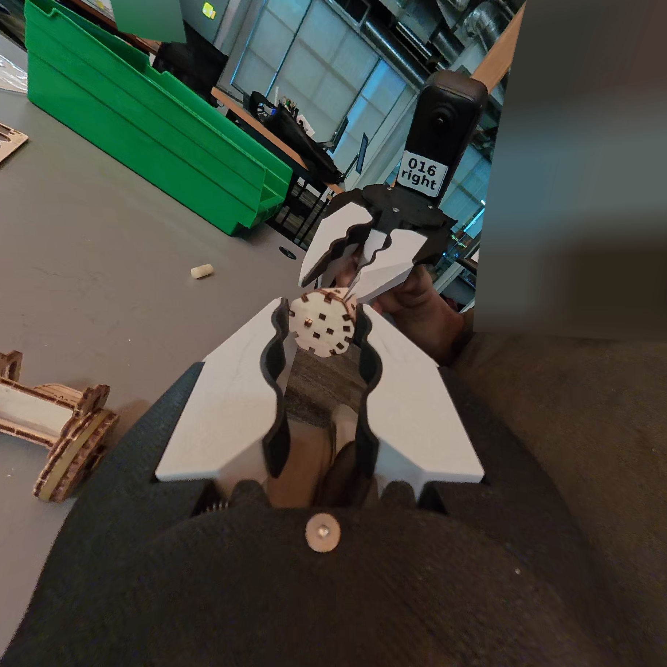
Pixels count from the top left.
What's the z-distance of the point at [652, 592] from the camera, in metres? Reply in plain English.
The point at [652, 592] sits 0.121 metres from the camera.

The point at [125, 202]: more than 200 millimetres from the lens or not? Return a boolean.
true

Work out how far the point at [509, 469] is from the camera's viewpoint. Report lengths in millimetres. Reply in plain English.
The z-distance from the camera to the point at [509, 469] is 65 millimetres.

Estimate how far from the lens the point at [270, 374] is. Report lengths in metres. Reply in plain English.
In this image, the depth of the point at [270, 374] is roughly 0.096 metres.

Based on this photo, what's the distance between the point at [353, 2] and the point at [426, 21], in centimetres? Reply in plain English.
Going straight from the point at [353, 2] to the point at [426, 21] covers 145.3 centimetres.

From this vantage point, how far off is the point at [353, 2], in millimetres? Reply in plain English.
The point at [353, 2] sits 4396 millimetres from the camera.

